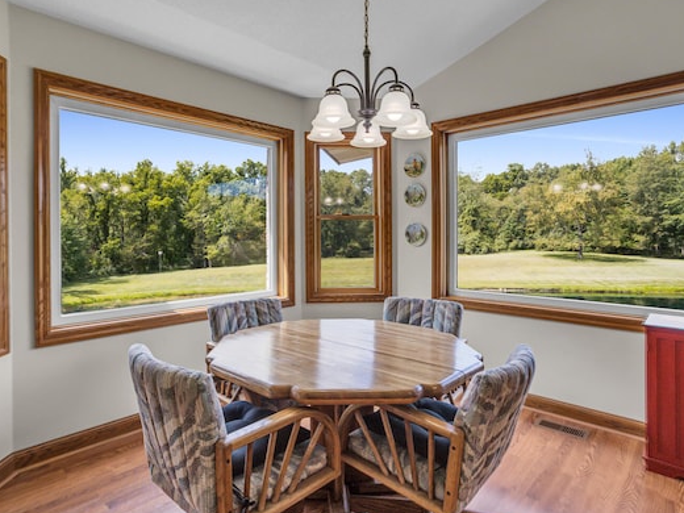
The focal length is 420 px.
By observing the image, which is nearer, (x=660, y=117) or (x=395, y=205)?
(x=660, y=117)

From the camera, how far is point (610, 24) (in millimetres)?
2760

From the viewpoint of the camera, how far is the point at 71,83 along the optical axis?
92.5 inches

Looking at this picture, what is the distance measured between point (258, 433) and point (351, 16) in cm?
247

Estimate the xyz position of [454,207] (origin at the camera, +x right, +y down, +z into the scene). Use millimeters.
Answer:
(962, -427, 3670)

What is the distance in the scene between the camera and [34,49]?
2217 millimetres

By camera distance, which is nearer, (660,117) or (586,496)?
(586,496)

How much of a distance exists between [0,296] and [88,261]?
1.89 feet

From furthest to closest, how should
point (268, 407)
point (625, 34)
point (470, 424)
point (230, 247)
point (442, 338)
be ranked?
point (230, 247)
point (625, 34)
point (442, 338)
point (268, 407)
point (470, 424)

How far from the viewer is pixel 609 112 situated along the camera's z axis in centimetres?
295

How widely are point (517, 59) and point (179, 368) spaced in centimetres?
313

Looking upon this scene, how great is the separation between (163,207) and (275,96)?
1.33 m

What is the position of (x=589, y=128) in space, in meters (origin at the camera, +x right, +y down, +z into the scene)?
(1.75, -0.91, 3.06)

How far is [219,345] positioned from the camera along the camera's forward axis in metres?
2.13

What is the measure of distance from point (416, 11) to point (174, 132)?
187cm

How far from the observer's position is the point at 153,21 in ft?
7.82

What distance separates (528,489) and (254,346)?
1564 millimetres

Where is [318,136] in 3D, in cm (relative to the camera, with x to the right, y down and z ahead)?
(-11, -58, 202)

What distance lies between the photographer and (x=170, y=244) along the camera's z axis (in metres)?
3.04

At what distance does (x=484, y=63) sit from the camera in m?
3.29

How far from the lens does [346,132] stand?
371 cm

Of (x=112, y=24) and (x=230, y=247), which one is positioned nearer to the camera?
(x=112, y=24)

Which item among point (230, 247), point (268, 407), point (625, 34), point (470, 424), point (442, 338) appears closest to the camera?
point (470, 424)
